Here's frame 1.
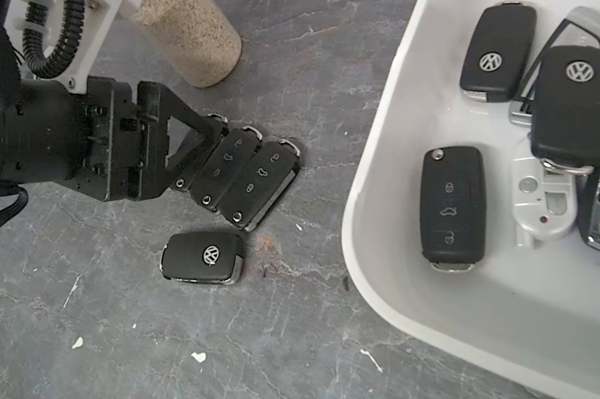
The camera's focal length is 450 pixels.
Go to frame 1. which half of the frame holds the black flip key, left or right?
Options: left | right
right
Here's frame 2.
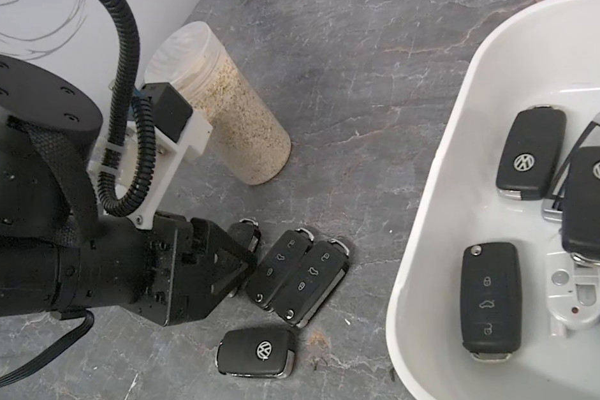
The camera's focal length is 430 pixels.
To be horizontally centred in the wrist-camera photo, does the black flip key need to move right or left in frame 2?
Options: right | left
left
